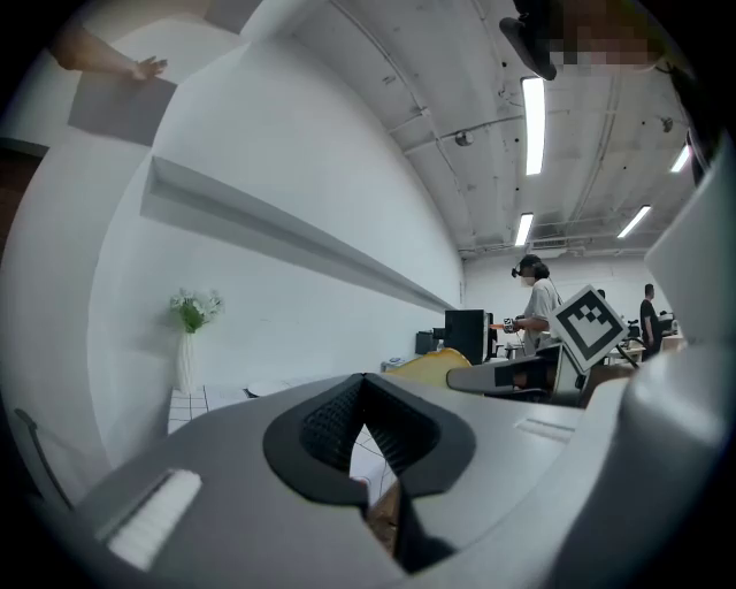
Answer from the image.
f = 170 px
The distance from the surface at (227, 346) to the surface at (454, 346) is 139.4 cm.
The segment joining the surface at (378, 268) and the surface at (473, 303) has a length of 324.6 cm.
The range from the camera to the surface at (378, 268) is 112.8 cm.
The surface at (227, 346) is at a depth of 51.1 cm.
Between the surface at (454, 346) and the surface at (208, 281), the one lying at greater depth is the surface at (454, 346).
